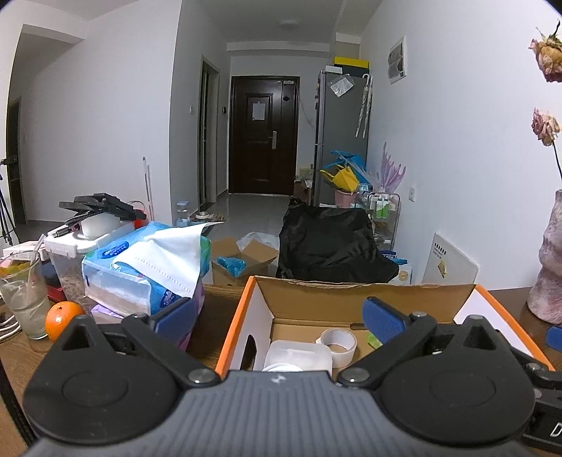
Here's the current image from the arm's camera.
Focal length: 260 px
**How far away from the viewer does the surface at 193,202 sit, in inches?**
121.0

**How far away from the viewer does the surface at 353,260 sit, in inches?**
51.1

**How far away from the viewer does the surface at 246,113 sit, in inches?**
161.3

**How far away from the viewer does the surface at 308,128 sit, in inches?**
163.6

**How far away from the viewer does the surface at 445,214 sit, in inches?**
45.3

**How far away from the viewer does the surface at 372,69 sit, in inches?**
89.1

